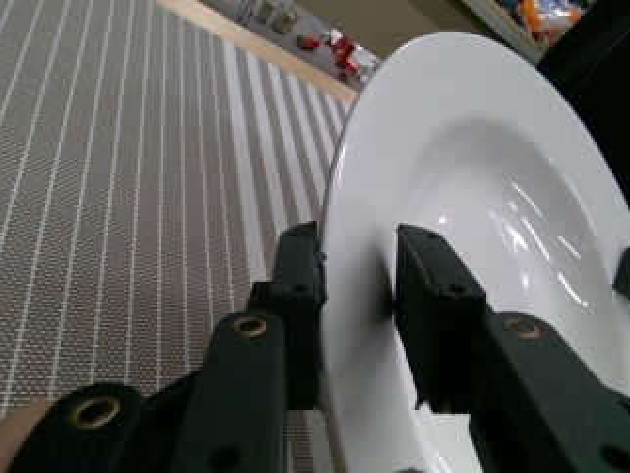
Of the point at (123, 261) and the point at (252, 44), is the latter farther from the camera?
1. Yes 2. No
1

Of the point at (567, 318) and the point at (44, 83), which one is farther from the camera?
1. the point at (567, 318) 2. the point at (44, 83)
2

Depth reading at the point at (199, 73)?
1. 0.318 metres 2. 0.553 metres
1

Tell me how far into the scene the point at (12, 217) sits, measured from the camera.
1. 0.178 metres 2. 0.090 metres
1

